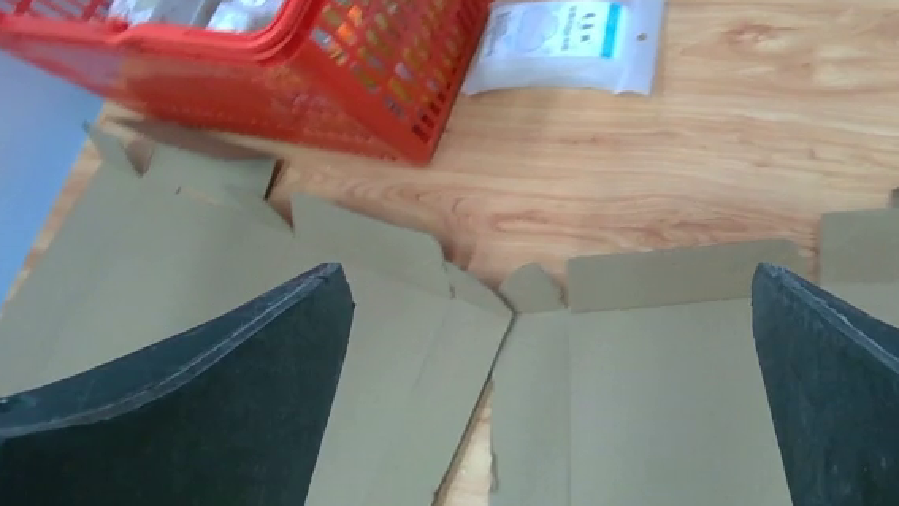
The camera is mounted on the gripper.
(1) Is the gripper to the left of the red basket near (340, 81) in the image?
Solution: No.
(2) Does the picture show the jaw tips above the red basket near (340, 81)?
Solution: No.
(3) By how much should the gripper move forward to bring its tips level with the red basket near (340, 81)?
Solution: 0.287 m forward.
